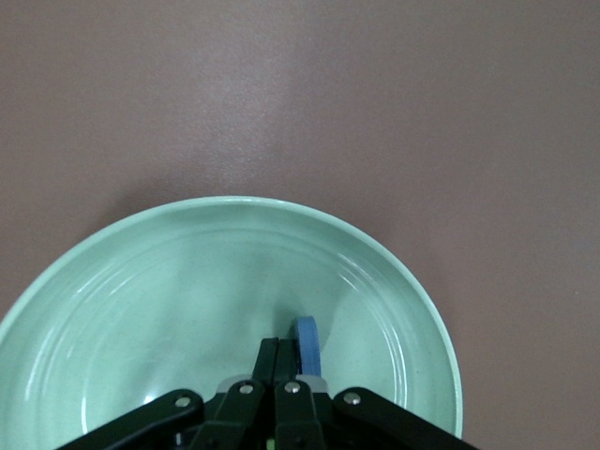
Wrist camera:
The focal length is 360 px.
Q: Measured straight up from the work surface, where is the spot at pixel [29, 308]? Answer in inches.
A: roughly 1.0 inches
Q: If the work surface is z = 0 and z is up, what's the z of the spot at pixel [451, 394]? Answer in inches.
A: roughly 1.0 inches
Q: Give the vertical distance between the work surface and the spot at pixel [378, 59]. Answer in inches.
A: roughly 0.0 inches
